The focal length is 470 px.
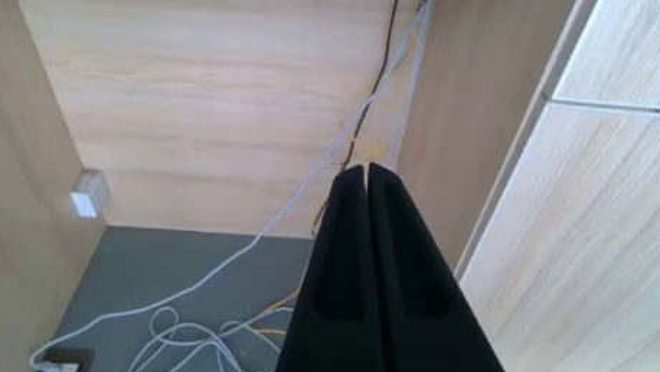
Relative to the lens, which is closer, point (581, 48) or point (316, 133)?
point (581, 48)

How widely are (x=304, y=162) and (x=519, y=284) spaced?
62.0cm

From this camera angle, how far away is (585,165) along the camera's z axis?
0.447 metres

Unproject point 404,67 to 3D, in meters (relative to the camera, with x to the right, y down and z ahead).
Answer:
(0.140, -0.223, 0.917)

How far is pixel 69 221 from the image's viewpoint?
109.3 cm

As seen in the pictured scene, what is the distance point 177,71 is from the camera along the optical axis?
0.953m

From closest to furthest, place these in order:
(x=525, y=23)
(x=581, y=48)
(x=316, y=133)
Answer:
(x=581, y=48) < (x=525, y=23) < (x=316, y=133)

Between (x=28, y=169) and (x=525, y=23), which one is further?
(x=28, y=169)

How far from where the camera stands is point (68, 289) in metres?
1.114

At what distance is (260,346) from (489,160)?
757 millimetres

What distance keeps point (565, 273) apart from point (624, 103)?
241mm

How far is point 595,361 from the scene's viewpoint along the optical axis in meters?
0.719

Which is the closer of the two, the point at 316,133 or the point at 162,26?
the point at 162,26

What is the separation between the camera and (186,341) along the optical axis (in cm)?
108.1

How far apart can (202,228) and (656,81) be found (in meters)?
1.097

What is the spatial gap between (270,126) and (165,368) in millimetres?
574

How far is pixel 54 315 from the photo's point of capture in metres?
1.062

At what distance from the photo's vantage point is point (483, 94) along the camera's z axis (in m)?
0.557

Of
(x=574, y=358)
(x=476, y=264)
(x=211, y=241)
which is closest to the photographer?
(x=476, y=264)

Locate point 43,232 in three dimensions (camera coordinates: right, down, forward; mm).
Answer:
(-596, 99, 1002)

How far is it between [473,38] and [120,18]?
0.636 m

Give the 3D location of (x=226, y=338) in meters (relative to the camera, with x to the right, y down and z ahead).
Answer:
(-0.236, 0.349, 1.091)

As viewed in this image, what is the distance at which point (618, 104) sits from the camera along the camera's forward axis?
1.308ft
